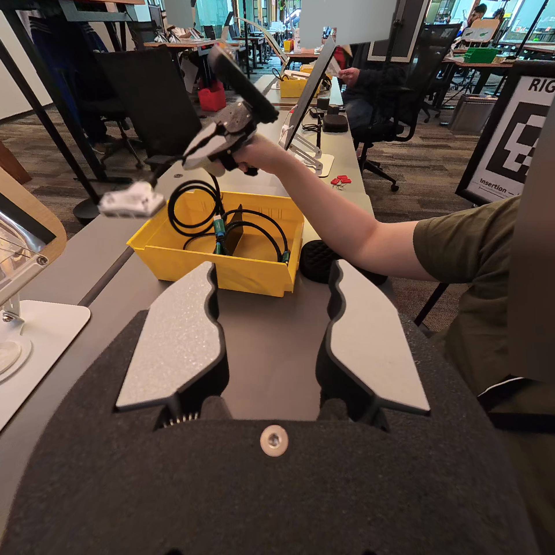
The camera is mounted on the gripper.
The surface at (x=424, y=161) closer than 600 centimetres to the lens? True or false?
true
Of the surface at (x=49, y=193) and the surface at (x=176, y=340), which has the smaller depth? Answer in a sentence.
For the surface at (x=49, y=193) versus the surface at (x=176, y=340), closer to the camera is the surface at (x=176, y=340).
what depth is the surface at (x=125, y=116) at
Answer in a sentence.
The depth at the surface at (x=125, y=116) is 225 centimetres.
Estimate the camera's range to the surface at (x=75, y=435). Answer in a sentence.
The range from the camera to the surface at (x=75, y=435) is 5 centimetres.
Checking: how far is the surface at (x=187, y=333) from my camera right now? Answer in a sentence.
The camera's distance to the surface at (x=187, y=333) comes out to 8 centimetres.
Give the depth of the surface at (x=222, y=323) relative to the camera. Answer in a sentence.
The depth at the surface at (x=222, y=323) is 41 centimetres.
